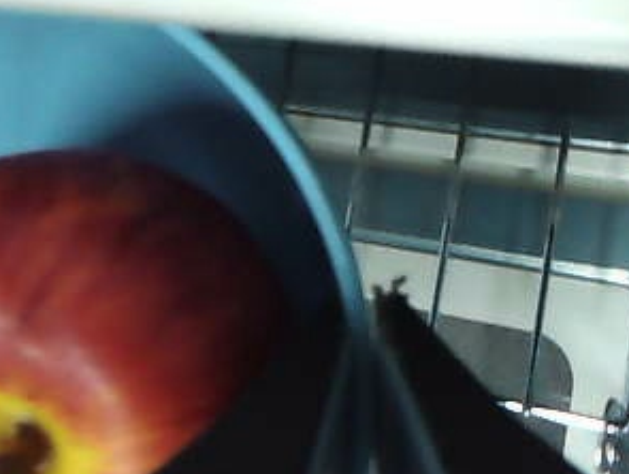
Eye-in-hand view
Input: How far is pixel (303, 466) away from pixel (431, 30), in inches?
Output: It comes to 1.6 inches.
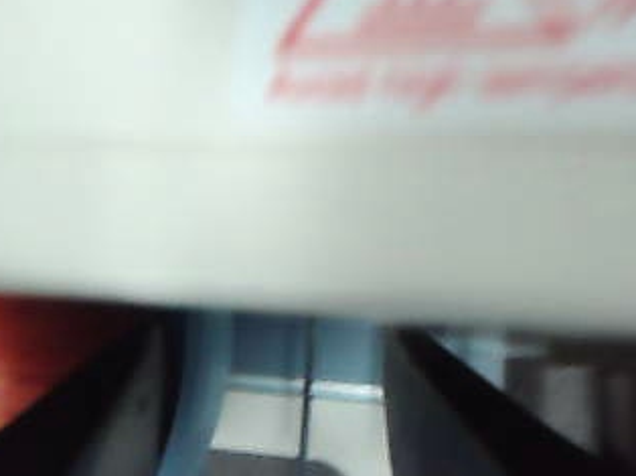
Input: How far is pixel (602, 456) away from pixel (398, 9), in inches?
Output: It comes to 8.4 inches.
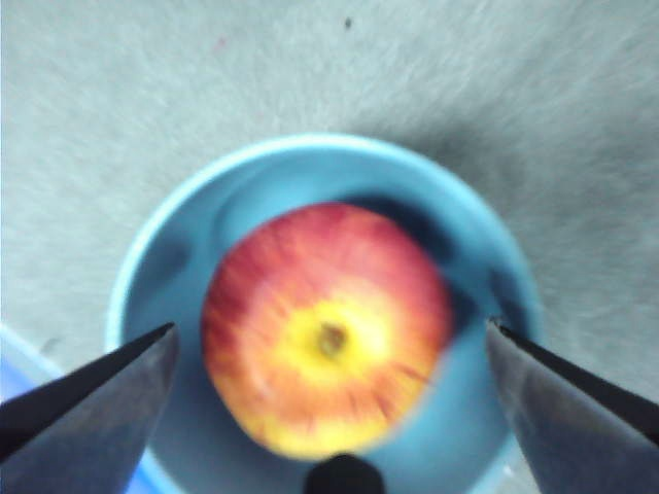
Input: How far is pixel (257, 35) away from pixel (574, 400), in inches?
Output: It comes to 6.3 inches.
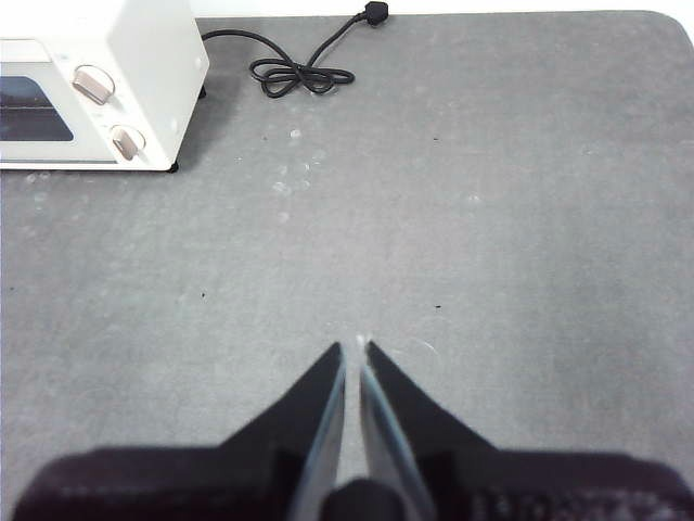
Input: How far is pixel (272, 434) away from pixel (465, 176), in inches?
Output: It comes to 21.3 inches.
